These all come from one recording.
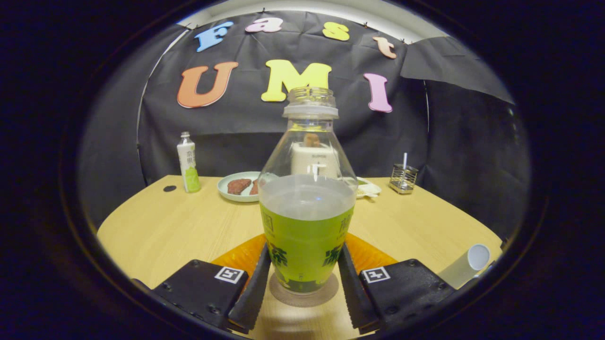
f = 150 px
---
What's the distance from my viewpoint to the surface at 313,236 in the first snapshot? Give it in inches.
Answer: 3.2
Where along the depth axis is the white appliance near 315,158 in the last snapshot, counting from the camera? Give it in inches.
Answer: 3.3
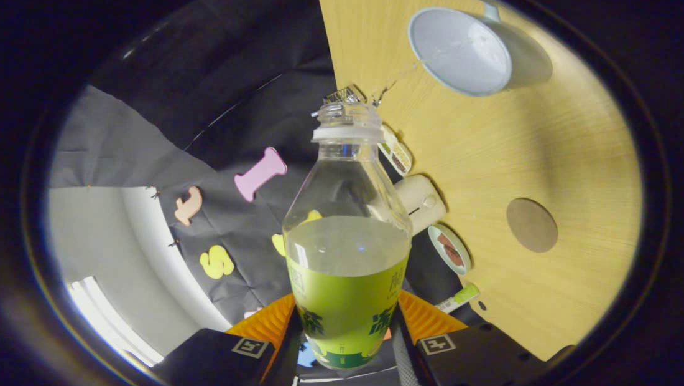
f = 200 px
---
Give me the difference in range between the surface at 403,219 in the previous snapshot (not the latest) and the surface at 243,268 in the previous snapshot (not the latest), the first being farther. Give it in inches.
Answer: 9.7
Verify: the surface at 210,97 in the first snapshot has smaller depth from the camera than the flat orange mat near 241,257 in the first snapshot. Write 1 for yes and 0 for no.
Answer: 0
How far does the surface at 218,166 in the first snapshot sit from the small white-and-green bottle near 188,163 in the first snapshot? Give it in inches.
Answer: 9.2
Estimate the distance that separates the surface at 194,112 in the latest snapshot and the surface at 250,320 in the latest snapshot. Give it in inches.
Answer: 42.0
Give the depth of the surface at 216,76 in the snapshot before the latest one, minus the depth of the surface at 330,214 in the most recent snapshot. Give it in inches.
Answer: 15.7
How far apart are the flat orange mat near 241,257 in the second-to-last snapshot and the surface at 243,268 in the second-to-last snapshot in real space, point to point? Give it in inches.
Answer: 0.6
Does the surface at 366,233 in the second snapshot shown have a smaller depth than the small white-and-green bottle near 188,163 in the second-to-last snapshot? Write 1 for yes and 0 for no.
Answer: 1
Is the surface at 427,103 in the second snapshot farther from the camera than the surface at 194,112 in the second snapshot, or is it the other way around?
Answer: surface at 194,112 in the second snapshot
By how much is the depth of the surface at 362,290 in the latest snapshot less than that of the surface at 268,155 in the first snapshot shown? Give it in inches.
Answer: 22.1
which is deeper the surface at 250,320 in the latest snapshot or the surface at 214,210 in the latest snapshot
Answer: surface at 214,210 in the latest snapshot
